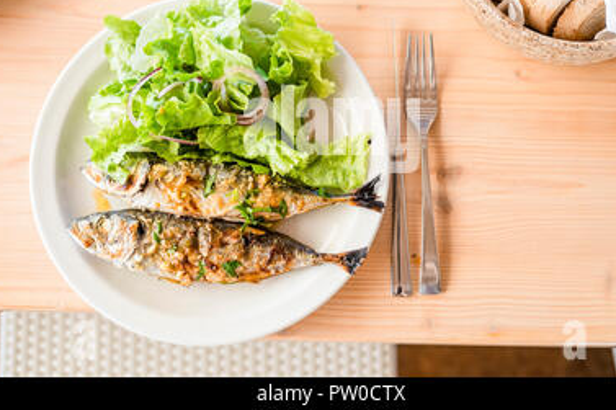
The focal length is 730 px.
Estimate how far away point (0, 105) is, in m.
0.61
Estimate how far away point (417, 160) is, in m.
0.59
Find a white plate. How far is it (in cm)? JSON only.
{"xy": [165, 298], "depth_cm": 56.5}
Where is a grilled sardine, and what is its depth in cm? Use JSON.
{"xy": [219, 191], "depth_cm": 56.2}
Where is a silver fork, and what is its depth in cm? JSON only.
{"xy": [424, 121], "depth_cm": 59.3}
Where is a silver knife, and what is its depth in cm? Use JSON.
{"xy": [397, 193], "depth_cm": 58.2}
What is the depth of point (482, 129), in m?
0.60
